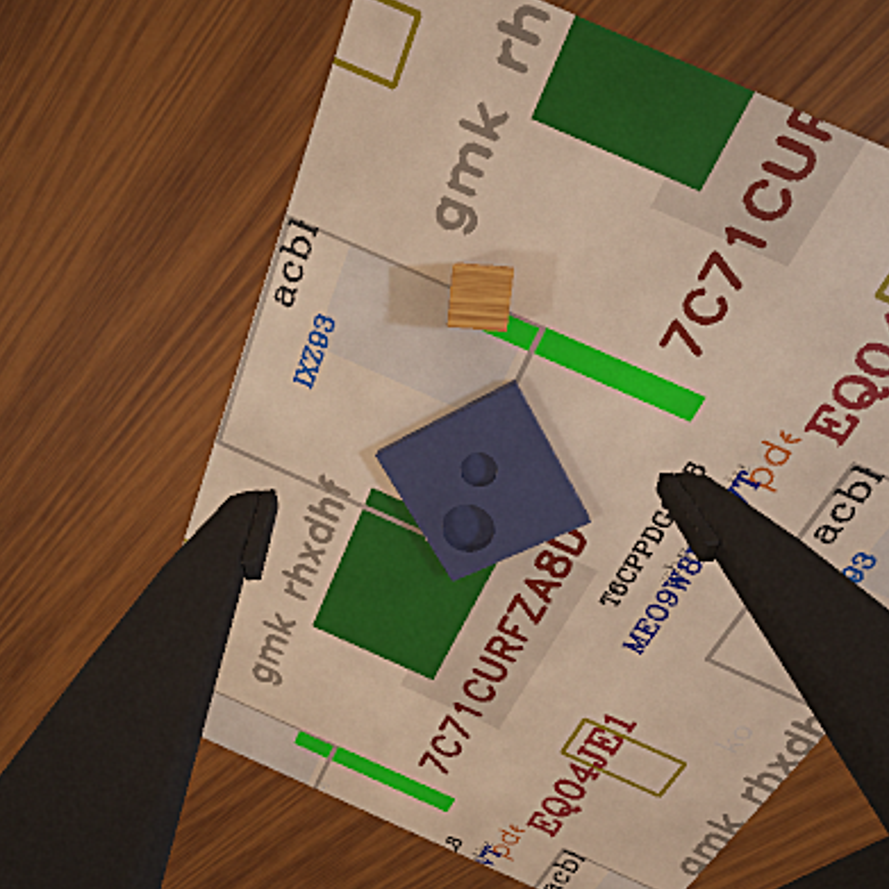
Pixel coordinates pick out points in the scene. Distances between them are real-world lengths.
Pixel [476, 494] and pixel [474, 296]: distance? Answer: approx. 10.2 centimeters
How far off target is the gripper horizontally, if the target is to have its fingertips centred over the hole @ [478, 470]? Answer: approx. 7.2 centimeters
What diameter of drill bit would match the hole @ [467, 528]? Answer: approx. 2.7 centimeters
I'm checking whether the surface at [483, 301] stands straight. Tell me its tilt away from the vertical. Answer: approx. 90 deg
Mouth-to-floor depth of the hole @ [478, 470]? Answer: approx. 0.5 centimeters
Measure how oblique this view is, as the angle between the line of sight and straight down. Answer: approx. 20 deg
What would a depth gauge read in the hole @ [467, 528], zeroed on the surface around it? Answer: approx. 0.7 centimeters
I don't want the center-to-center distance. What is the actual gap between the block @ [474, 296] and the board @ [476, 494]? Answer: approx. 2.7 centimeters
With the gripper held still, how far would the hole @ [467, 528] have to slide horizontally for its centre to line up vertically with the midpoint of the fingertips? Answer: approx. 10.5 centimeters
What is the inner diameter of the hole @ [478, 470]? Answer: approx. 1.9 centimeters
